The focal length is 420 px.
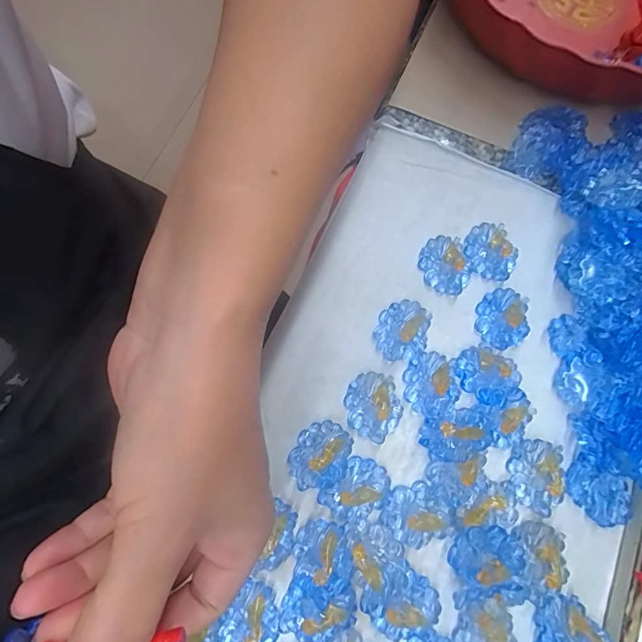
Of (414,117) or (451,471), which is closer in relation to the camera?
(451,471)

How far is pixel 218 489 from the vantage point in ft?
0.390

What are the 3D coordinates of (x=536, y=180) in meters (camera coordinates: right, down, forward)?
(0.141, -0.091, 0.279)

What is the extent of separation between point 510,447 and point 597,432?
46 mm

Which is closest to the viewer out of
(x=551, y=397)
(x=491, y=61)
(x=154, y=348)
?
(x=154, y=348)

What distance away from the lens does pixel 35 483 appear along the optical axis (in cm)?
25.4

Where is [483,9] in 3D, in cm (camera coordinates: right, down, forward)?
(9.9, -19.0, 26.6)

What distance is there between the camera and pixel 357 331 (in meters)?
0.248

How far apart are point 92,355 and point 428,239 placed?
0.739 feet

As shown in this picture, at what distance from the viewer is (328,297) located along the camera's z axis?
0.834ft

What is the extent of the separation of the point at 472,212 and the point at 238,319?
20.5 cm

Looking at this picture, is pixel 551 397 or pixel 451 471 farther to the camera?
pixel 551 397

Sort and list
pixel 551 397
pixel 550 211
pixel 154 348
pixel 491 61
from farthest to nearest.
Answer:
1. pixel 491 61
2. pixel 550 211
3. pixel 551 397
4. pixel 154 348

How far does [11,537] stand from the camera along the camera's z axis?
259 mm

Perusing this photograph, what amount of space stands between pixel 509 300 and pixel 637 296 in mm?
65

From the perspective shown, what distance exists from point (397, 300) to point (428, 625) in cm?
17.0

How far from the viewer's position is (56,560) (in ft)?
0.444

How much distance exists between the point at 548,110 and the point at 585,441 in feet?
0.698

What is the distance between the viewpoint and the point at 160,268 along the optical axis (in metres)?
0.131

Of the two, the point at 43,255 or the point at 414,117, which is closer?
the point at 43,255

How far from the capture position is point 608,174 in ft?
0.819

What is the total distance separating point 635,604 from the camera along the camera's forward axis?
19.5cm

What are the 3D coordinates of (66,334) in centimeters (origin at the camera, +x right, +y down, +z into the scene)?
(-15.0, 0.8, 24.2)
